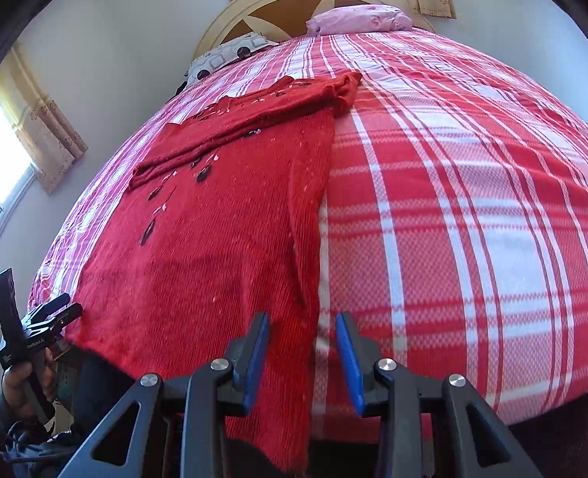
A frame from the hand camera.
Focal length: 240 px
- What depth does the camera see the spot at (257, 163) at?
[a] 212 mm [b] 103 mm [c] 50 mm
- a
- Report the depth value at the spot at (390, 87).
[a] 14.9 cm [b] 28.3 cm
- b
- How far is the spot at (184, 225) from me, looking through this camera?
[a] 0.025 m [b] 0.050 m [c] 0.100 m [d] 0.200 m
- d
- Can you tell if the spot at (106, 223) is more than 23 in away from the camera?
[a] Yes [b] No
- b
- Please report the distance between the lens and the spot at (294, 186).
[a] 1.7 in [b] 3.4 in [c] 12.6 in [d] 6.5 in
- d
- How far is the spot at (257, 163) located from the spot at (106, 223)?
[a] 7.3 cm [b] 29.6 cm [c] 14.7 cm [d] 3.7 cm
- b
